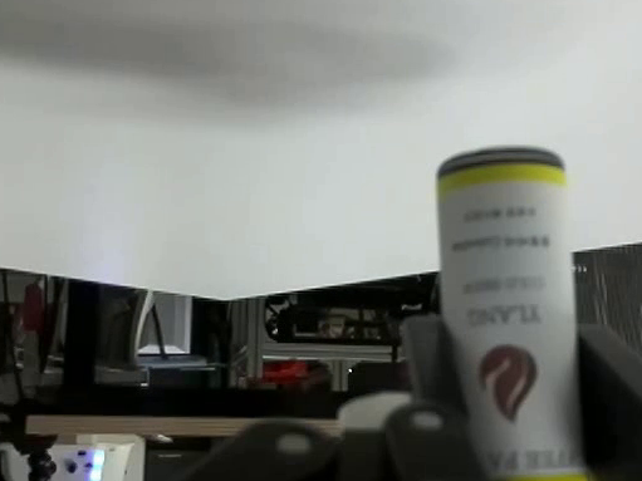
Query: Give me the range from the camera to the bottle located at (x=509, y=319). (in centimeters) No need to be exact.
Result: 15
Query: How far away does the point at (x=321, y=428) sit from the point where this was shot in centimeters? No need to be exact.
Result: 12
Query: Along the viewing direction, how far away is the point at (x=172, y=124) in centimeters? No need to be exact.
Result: 23
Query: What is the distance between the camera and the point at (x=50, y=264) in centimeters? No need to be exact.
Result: 41
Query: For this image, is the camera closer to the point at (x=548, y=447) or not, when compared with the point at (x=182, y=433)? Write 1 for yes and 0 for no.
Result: 1
